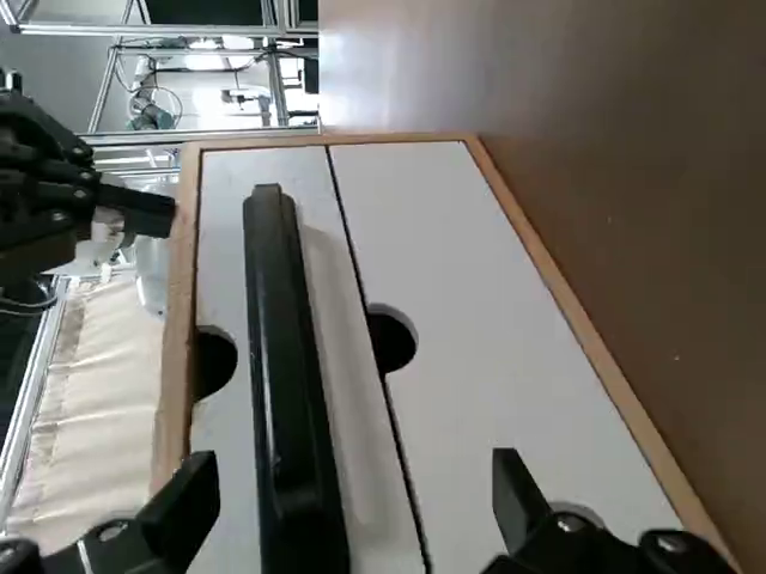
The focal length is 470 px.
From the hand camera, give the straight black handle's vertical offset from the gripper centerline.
Down by 0.4 in.
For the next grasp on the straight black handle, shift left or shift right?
Left.
